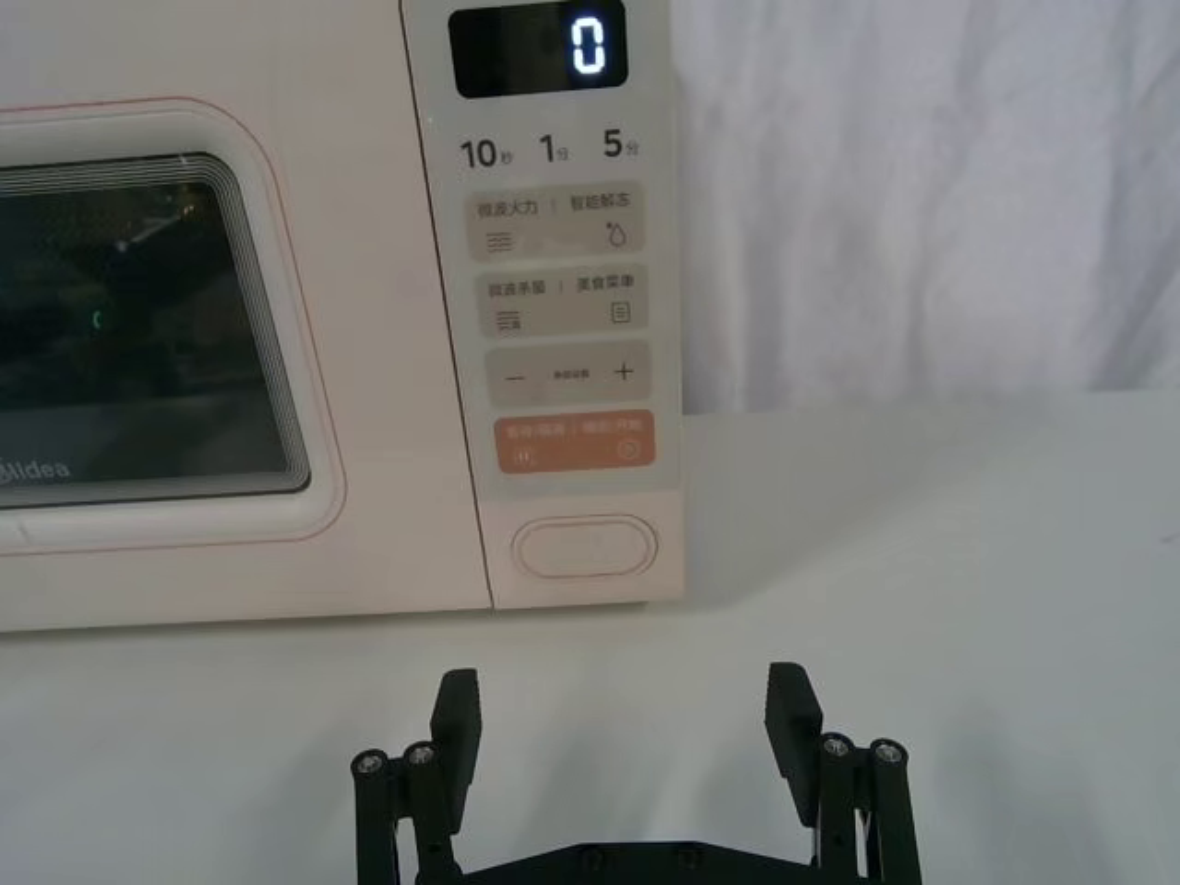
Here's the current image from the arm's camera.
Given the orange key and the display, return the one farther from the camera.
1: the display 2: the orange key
2: the orange key
